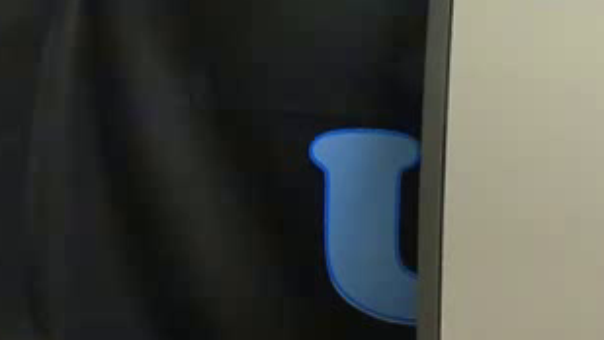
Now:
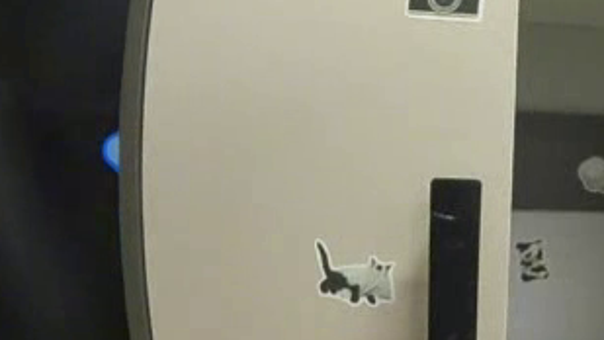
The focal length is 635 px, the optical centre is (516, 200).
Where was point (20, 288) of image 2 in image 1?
[210, 283]
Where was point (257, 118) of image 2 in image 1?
[565, 122]
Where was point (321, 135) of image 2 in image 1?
out of view
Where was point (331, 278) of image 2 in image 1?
out of view
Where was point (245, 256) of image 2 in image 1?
[547, 250]
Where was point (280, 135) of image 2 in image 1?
[588, 139]
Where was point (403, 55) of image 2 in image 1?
out of view
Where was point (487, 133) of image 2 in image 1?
out of view
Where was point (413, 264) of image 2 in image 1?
out of view
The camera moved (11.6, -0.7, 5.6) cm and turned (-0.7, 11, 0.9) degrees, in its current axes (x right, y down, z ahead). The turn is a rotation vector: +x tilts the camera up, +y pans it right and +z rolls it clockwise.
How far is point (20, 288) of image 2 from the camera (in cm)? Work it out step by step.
In image 1: (210, 283)
Lens distortion: too large to triangulate
Depth ≈ 72.3 cm
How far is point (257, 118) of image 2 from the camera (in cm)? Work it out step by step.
In image 1: (565, 122)
Lens distortion: too large to triangulate
Depth ≈ 38.3 cm
